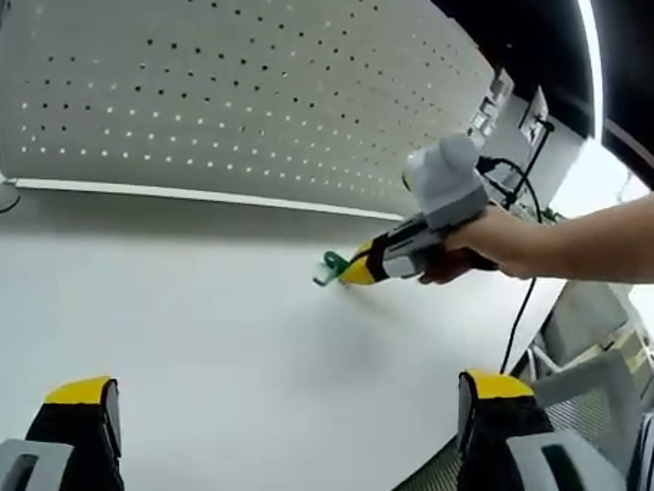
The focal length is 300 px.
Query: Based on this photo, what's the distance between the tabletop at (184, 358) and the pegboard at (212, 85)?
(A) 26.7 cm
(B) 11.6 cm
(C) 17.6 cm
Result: A
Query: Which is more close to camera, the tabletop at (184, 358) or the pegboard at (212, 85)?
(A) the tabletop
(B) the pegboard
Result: A
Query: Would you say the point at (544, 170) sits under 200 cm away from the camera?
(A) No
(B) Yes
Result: A
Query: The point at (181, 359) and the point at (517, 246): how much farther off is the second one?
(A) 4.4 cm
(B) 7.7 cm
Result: A
